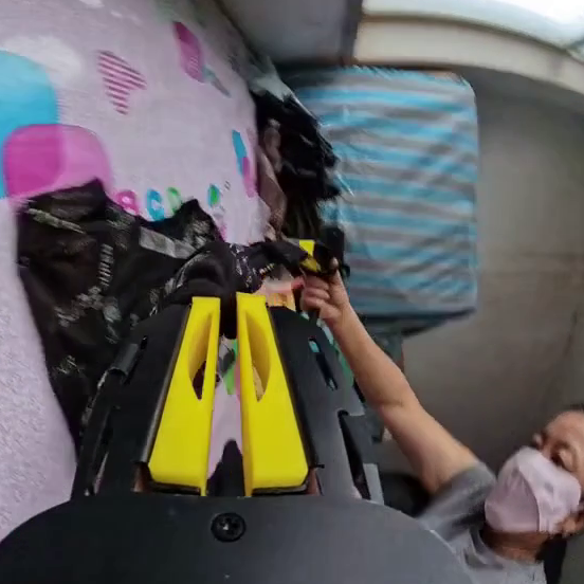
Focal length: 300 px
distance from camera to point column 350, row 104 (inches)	52.1
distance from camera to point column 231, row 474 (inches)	22.7
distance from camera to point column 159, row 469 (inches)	2.2
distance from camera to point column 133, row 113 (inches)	13.5
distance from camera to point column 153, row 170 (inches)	15.8
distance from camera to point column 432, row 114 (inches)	52.2
